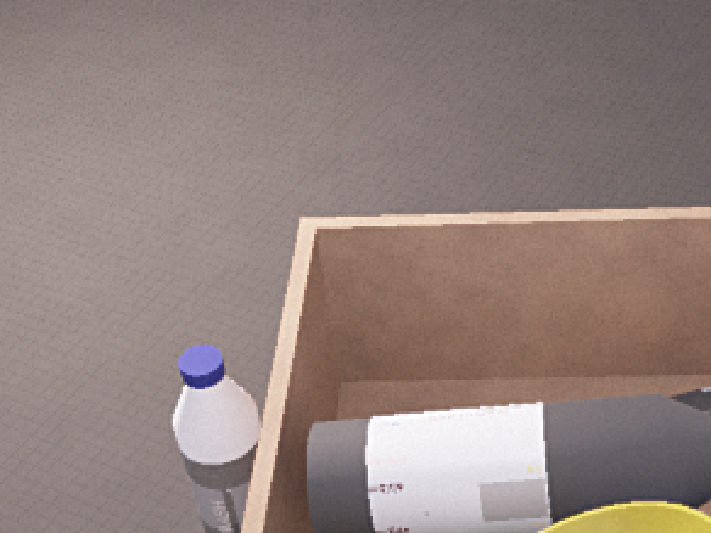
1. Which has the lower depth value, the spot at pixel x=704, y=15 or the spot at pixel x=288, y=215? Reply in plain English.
Of the two, the spot at pixel x=704, y=15 and the spot at pixel x=288, y=215, the one nearest the camera is the spot at pixel x=288, y=215.
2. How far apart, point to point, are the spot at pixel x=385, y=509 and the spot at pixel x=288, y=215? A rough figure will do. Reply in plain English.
The distance of the spot at pixel x=385, y=509 from the spot at pixel x=288, y=215 is about 0.5 meters.
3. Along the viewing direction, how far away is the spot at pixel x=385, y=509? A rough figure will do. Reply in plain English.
The depth at the spot at pixel x=385, y=509 is 0.9 meters.
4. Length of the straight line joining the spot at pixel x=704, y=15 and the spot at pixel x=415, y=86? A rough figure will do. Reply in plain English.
The 3D distance between the spot at pixel x=704, y=15 and the spot at pixel x=415, y=86 comes to 0.4 meters.
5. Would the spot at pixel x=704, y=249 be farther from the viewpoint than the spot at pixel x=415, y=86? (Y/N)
N
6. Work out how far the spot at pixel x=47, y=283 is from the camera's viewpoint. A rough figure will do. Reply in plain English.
Along the camera's viewing axis, the spot at pixel x=47, y=283 is 1.3 meters out.
